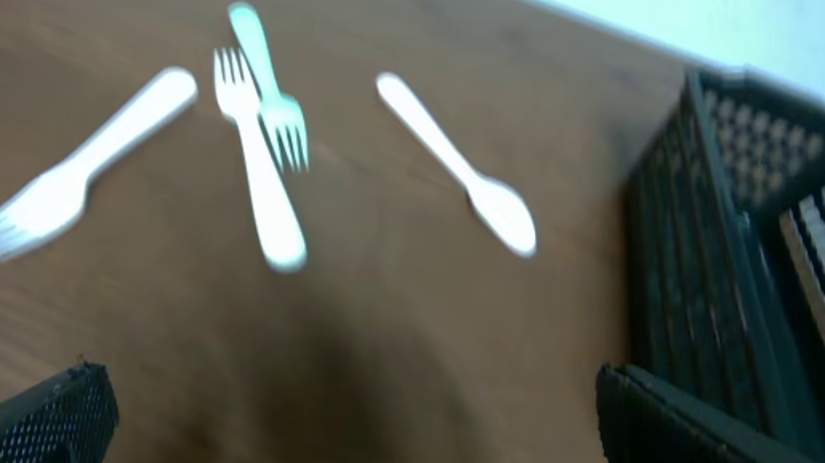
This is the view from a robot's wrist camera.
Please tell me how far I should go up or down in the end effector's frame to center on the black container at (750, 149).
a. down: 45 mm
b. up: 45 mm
a. down: 45 mm
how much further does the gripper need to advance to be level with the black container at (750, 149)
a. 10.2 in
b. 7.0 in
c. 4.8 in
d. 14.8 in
a. 10.2 in
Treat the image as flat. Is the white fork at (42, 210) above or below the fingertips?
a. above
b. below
a. above
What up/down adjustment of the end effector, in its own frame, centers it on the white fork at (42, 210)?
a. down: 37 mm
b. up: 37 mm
a. down: 37 mm
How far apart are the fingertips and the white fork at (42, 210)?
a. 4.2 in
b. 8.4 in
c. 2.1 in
b. 8.4 in
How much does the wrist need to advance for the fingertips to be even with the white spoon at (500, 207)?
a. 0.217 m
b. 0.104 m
a. 0.217 m
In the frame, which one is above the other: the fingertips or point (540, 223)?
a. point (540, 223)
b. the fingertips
a. point (540, 223)
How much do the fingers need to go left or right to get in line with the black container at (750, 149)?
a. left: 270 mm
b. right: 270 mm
b. right: 270 mm
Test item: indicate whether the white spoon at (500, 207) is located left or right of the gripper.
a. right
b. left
a. right
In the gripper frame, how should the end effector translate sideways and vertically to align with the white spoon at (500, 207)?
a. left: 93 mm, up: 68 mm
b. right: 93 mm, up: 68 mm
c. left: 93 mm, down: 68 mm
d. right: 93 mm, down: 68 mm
d. right: 93 mm, down: 68 mm
